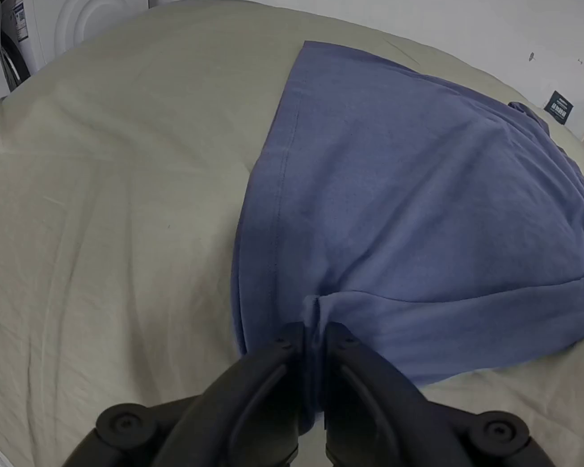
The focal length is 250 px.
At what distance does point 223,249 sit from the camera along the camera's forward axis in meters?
0.141

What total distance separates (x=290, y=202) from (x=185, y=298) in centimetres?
8.5

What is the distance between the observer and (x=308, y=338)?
0.105 meters

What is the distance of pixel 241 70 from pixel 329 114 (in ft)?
0.450

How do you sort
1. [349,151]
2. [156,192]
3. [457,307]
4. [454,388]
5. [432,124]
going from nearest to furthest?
[454,388]
[457,307]
[156,192]
[349,151]
[432,124]

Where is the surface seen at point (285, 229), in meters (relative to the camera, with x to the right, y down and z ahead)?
(-0.004, -0.002, 0.150)

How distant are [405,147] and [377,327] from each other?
6.57 inches

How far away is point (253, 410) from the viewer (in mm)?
60

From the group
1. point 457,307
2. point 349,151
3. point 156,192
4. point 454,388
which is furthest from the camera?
point 349,151

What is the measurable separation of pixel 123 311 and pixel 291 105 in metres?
0.219

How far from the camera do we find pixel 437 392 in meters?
0.107

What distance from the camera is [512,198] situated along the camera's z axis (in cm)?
18.7

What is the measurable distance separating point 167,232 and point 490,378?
219mm

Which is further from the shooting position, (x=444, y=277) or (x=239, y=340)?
(x=444, y=277)

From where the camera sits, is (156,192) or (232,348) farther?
(156,192)

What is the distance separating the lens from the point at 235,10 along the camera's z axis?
51.7 cm

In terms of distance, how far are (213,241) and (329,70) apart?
272 millimetres

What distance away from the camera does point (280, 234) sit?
0.148 metres

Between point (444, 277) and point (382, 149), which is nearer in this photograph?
point (444, 277)

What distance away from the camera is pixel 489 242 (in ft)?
0.525

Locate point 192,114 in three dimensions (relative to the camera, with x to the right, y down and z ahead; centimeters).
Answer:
(-9.3, -10.7, 20.5)

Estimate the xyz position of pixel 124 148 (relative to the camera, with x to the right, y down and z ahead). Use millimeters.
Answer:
(-142, -68, 176)

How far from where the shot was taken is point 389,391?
6.1 cm
